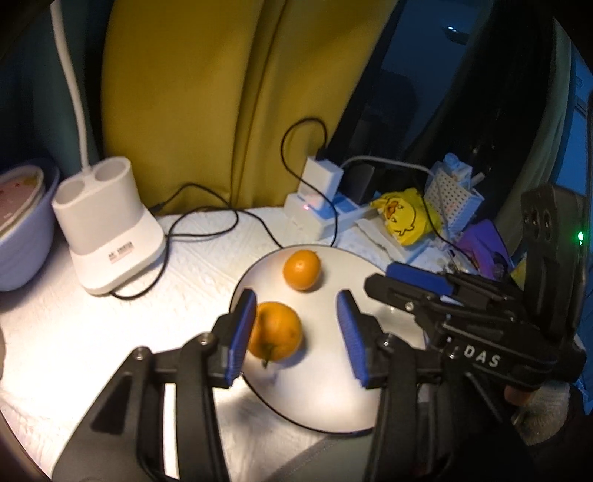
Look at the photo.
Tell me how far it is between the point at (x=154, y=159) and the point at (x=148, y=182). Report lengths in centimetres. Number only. 3.0
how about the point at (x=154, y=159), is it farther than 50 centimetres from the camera No.
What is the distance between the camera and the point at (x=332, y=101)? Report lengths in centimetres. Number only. 21.2
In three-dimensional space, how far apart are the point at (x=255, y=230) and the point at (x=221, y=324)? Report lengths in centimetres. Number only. 18.9
